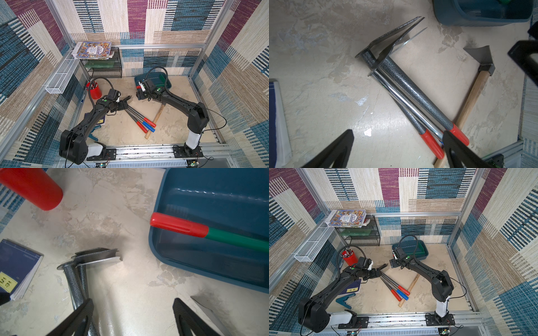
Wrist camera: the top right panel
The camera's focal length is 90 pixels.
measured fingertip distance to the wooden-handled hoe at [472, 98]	30 centimetres
